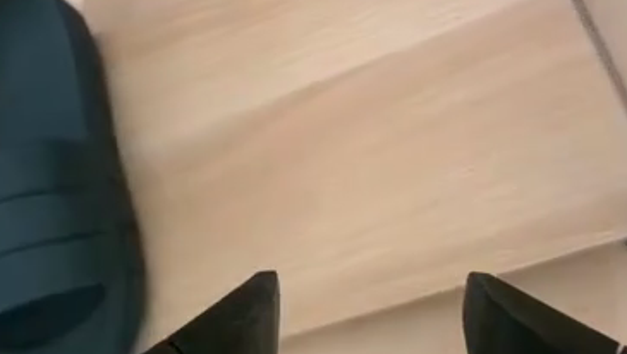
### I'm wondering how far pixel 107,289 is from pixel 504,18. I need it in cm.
22 cm.

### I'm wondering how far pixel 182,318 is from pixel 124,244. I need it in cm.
4 cm.

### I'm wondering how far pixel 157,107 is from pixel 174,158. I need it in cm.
3 cm.

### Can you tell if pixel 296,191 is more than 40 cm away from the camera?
No.

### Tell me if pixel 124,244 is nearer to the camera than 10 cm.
No.

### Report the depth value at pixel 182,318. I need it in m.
0.26 m.

